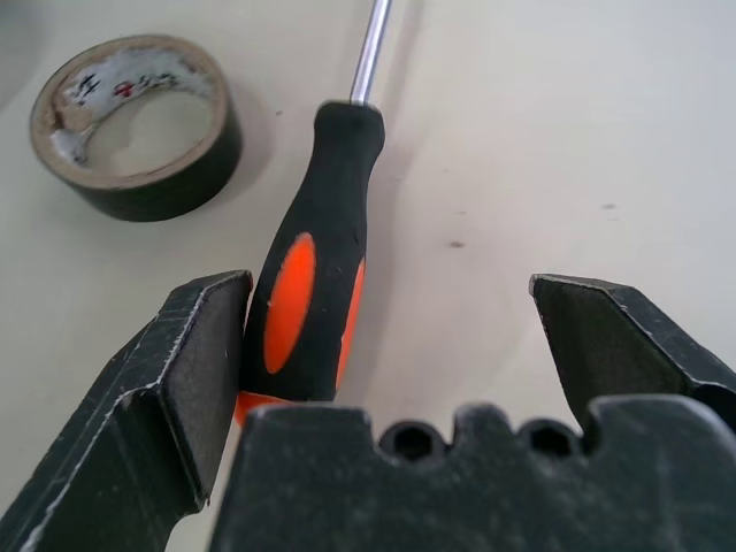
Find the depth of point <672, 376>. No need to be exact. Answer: 6 cm.
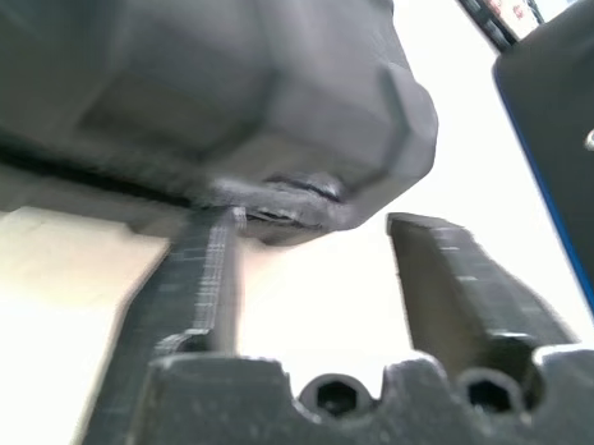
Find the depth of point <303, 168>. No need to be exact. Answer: 12 cm.
